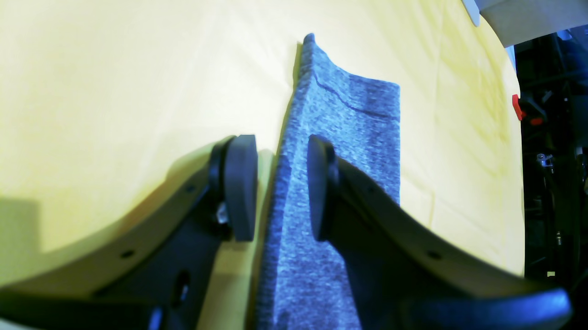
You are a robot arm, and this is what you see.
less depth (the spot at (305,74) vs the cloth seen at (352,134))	The spot at (305,74).
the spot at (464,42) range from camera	32.3cm.
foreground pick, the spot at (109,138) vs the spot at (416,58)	The spot at (109,138).
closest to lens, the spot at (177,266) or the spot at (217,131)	The spot at (177,266).
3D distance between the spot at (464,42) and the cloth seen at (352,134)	27.3cm.
